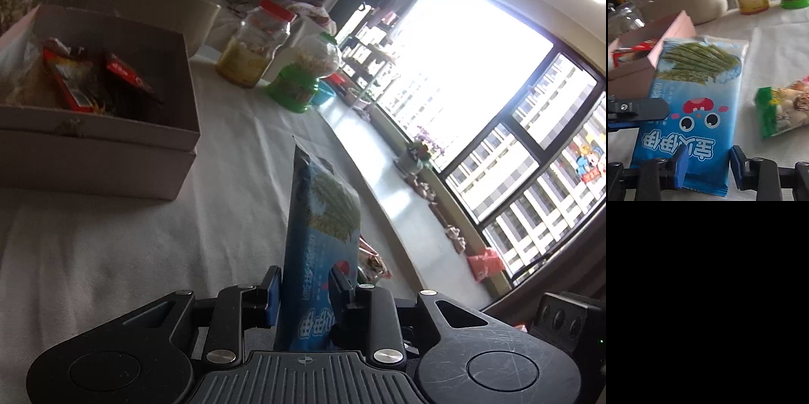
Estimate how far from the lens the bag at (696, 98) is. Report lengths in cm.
around 17.2 centimetres

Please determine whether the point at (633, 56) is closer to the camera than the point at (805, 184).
no

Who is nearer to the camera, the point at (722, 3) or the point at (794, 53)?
the point at (794, 53)

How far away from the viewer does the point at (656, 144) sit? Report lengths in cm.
around 16.1 centimetres

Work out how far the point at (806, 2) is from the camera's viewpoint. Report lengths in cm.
around 37.6 centimetres

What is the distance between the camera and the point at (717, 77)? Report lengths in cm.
around 17.6 centimetres

